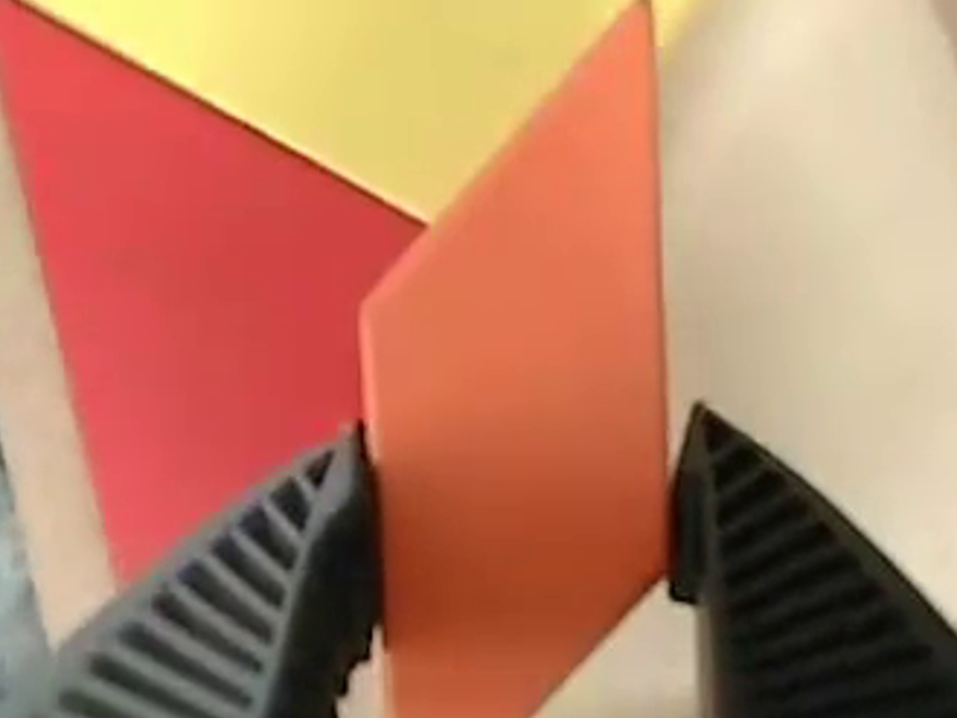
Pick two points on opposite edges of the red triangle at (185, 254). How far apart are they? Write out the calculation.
Actual size ≈ 4.1 cm
Edges: (48, 287), (388, 206)
Size in the image = √((388 - 48)² + (287 - 206)²) = 350 px
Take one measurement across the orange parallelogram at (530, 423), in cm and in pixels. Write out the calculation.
Actual size ≈ 2.7 cm
Edges: (364, 429), (667, 419)
Size in the image = √((667 - 364)² + (429 - 419)²) = 303 px
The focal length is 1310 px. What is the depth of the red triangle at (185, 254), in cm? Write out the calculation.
Depth = focal length · actual size / size in the image = 1310 · 4.1 / 350 = 15.3 cm
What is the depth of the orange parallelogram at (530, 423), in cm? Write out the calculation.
Depth = focal length · actual size / size in the image = 1310 · 2.7 / 303 = 11.7 cm
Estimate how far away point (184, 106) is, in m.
0.152
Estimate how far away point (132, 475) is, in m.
0.150
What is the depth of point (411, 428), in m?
0.118
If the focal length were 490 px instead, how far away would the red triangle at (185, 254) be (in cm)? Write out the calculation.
Depth = focal length · actual size / size in the image = 490 · 4.1 / 350 = 5.7 cm
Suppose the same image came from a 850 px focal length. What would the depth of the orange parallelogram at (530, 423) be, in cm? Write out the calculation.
Depth = focal length · actual size / size in the image = 850 · 2.7 / 303 = 7.6 cm
